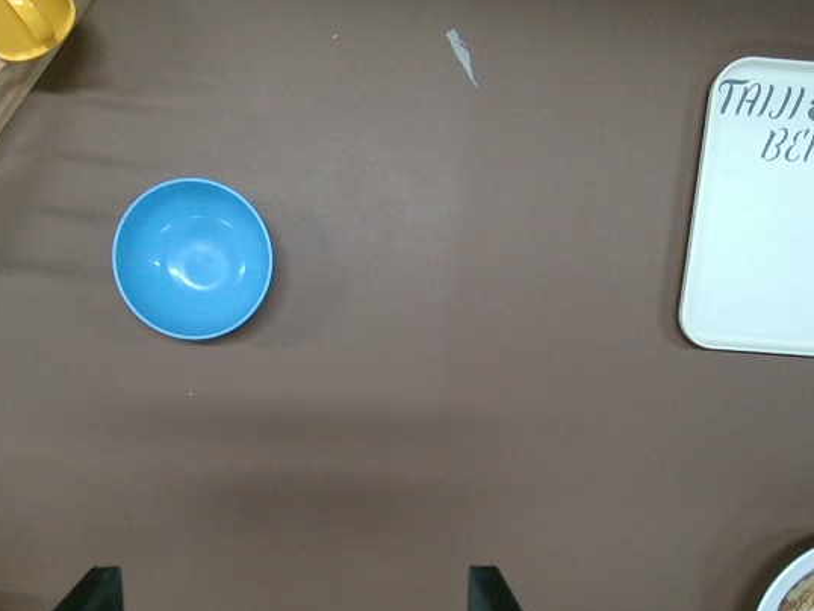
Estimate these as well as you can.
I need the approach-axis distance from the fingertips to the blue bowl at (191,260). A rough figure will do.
377 millimetres
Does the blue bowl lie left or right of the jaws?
left
